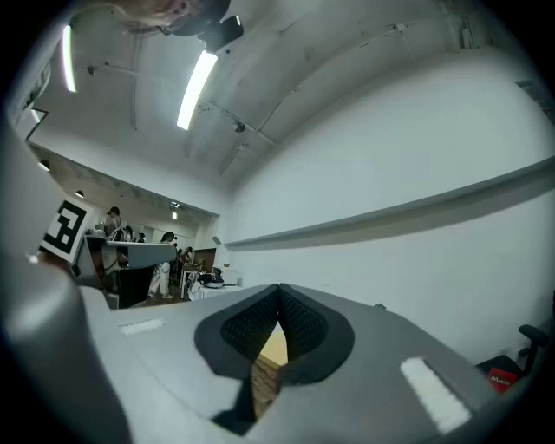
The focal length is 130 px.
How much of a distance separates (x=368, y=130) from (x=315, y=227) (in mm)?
978

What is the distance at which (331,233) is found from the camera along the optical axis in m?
1.08

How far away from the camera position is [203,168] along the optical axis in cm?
273.5

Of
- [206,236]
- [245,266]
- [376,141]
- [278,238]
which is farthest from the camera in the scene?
[206,236]

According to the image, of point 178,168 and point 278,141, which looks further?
point 178,168

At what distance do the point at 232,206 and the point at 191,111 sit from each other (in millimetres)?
1921

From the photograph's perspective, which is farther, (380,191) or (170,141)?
(170,141)

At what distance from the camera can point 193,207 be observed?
253.3 cm

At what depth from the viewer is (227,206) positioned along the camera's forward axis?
2.92 metres

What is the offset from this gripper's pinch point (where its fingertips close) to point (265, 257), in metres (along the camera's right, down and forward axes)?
(-0.157, 0.439, 1.563)

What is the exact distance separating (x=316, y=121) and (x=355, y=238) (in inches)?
58.90

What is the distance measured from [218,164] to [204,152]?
1.505 ft

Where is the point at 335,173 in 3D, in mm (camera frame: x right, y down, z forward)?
(485, -398, 1033)

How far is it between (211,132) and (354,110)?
89.97 inches

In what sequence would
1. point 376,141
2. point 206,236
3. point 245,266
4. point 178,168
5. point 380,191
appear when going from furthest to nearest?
point 206,236 → point 178,168 → point 245,266 → point 376,141 → point 380,191

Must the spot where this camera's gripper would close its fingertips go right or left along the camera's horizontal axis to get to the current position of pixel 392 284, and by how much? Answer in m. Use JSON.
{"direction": "right", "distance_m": 0.736}

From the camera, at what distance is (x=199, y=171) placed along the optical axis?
266.8cm

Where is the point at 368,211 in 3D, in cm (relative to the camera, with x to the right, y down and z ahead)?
(58.6, -5.4, 74.7)

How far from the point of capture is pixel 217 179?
9.528 ft

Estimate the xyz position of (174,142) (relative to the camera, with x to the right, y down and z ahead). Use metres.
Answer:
(-2.276, -1.692, 2.186)

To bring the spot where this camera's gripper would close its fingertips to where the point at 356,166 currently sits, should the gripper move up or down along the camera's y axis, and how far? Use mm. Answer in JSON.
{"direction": "up", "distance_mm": 461}

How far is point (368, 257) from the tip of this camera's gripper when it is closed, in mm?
974

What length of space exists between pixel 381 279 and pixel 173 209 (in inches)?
254.02

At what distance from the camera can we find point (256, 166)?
2.43 m

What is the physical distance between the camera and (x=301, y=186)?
130.6cm

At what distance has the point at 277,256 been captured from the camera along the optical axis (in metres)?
1.51
